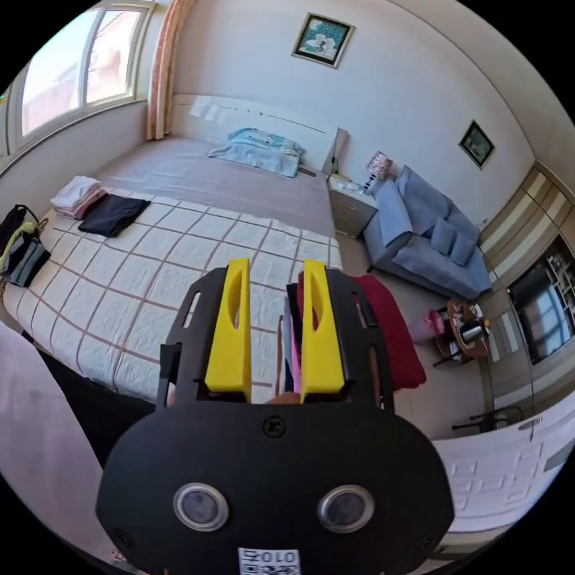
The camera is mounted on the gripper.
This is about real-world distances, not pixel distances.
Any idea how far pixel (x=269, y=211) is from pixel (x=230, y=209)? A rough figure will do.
24 centimeters.
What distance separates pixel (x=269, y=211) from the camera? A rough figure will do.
108 centimeters.
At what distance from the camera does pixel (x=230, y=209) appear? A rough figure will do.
98 centimeters.
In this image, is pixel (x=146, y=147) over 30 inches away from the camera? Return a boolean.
True
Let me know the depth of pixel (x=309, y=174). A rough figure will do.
165 centimeters.
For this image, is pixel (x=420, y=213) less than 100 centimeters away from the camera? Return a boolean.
False
